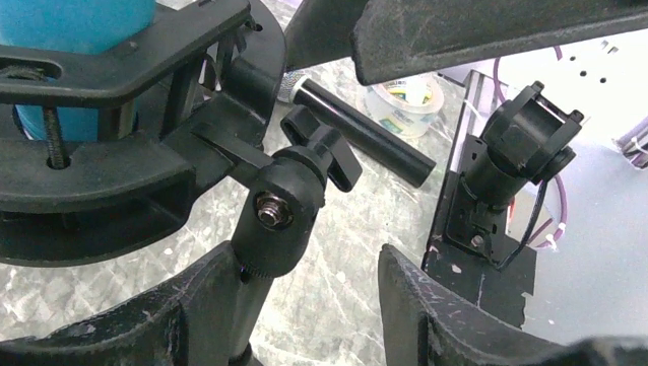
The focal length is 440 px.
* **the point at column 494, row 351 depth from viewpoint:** 61 millimetres
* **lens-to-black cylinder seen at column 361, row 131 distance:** 524 millimetres
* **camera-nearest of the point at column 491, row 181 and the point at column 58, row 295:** The point at column 58, row 295
